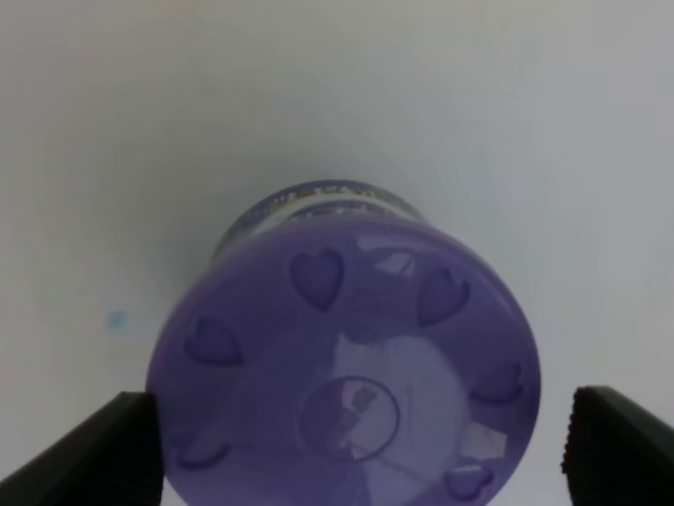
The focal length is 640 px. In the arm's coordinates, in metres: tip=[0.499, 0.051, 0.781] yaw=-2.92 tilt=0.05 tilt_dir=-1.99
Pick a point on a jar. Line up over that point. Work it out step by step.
Jar: at (348, 370)
Going straight down, the gripper lands at: (359, 412)
Gap right in the picture ≈ -0.003 m
Gap up in the picture ≈ 0.015 m
Picture right, in the arm's axes = (cos(yaw), sin(yaw)) = (cos(-2.92), sin(-2.92)) = (-0.976, -0.220)
Picture up, in the arm's axes = (-sin(yaw), cos(yaw)) = (0.220, -0.976)
Move = gap right · picture right + gap up · picture up = -0.003 · (-0.976, -0.220) + 0.015 · (0.220, -0.976) = (0.006, -0.014) m
Goal = tip + move = (0.499, 0.051) + (0.006, -0.014) = (0.505, 0.037) m
Length of the move = √(0.006² + (-0.014)²) = 0.015 m
Lined up already (within 0.02 m)? 0.015 < 0.02, so yes
